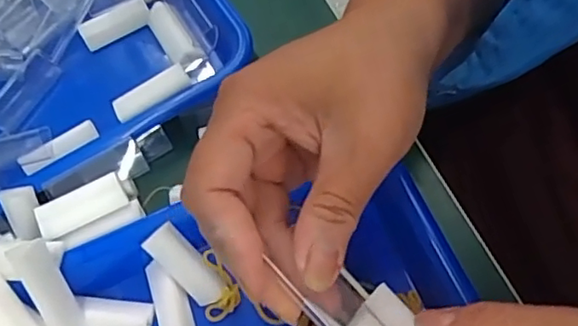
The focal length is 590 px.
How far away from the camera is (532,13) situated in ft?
0.848

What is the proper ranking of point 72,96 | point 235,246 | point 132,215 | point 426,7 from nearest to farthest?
point 235,246 → point 426,7 → point 132,215 → point 72,96

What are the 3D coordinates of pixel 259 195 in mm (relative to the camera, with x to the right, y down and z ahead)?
(-11, 13, 230)

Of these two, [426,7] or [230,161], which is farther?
[426,7]

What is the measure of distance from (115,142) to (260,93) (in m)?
0.150

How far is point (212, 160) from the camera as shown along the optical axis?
7.77 inches

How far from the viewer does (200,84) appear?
0.335 meters

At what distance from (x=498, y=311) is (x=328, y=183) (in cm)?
7.1

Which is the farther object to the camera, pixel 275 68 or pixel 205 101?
pixel 205 101

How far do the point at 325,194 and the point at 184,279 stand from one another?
0.416ft

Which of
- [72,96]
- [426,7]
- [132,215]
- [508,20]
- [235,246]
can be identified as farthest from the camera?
[72,96]

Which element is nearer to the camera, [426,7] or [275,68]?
[275,68]

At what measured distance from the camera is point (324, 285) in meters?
0.197

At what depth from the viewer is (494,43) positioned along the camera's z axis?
284 mm

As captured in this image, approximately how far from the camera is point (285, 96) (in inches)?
7.94

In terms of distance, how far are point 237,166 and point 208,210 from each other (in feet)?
0.058

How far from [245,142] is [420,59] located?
0.249 feet

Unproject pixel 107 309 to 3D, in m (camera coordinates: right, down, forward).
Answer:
(-0.093, 0.075, 0.302)

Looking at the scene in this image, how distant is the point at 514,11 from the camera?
0.868 ft

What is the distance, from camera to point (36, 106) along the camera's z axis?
1.225ft

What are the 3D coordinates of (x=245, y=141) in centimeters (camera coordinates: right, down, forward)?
(-1.5, -0.7, 20.1)

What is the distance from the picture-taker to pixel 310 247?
7.88 inches

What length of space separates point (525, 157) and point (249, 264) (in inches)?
7.32
